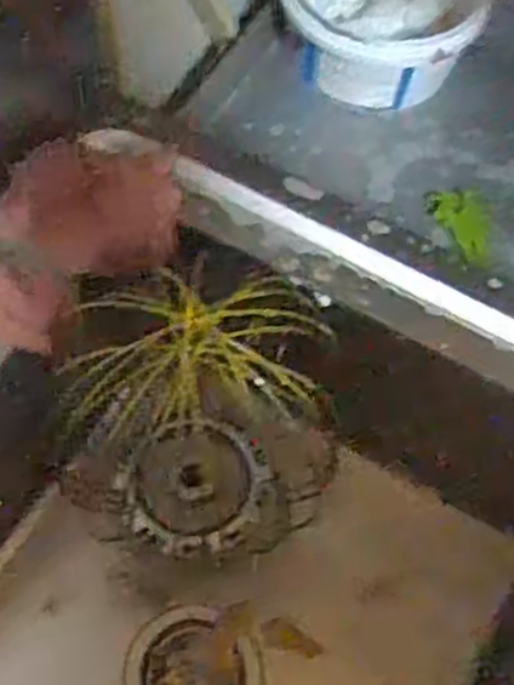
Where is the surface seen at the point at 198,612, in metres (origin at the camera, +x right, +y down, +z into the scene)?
(-0.050, 0.228, 0.753)

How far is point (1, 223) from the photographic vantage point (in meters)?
0.629

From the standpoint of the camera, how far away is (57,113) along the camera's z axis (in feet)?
2.117

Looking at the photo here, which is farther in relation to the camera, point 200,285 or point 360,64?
point 360,64

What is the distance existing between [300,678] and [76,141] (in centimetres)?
46.3

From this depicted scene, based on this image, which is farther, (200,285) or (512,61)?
(512,61)

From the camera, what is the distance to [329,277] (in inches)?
25.91

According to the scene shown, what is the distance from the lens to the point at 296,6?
0.860 metres

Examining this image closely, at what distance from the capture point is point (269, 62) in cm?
94.2

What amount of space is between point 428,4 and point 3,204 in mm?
545

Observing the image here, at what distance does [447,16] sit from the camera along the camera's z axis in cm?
94.3

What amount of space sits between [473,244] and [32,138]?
16.92 inches

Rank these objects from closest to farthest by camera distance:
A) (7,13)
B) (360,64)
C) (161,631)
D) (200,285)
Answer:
(7,13)
(200,285)
(161,631)
(360,64)

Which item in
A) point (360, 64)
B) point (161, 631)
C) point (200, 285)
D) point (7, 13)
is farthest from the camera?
point (360, 64)

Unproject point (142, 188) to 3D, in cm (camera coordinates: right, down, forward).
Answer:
(-8.7, -11.6, 66.9)

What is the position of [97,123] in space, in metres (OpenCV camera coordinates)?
(-0.121, -0.166, 0.668)

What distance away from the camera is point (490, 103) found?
901 millimetres

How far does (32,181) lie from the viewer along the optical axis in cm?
63.8

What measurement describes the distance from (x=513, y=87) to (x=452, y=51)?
0.087 meters

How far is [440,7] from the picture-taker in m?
0.939

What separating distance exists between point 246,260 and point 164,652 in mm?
334

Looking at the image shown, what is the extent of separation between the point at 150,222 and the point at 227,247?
61 millimetres

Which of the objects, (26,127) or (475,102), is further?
(475,102)
